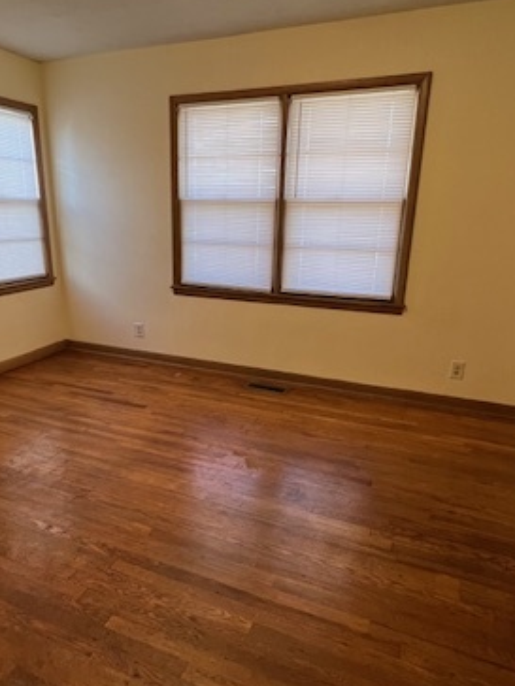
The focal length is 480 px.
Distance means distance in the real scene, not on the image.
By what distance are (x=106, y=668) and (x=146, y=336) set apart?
3226 millimetres

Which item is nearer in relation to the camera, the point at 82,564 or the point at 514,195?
the point at 82,564

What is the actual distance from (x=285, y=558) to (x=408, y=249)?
7.74 feet

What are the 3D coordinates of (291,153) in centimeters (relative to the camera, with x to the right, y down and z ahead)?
(23, -139, 363)

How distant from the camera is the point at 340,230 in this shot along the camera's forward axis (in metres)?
3.66

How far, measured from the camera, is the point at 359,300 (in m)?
3.69

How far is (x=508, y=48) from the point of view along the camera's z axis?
3.05 m

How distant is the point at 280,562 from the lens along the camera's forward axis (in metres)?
1.93

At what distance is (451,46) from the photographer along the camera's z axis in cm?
315

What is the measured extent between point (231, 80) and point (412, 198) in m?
1.60

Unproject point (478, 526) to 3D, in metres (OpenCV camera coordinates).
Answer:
(1.00, 0.86, 2.27)

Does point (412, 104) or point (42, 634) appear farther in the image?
point (412, 104)

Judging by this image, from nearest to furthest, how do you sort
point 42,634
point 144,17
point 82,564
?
point 42,634 → point 82,564 → point 144,17

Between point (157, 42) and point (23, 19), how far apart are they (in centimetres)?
98

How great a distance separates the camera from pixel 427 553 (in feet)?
6.76

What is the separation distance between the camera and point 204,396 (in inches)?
144

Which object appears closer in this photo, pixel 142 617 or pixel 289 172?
pixel 142 617

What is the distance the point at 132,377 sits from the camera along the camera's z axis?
13.2ft

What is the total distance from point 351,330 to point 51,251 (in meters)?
2.87

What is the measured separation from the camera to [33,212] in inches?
166

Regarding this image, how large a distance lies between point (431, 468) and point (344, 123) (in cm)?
238

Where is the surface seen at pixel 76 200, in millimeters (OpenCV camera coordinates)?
(-1688, -1298, 4300)

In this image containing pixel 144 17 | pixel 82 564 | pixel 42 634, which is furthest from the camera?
pixel 144 17
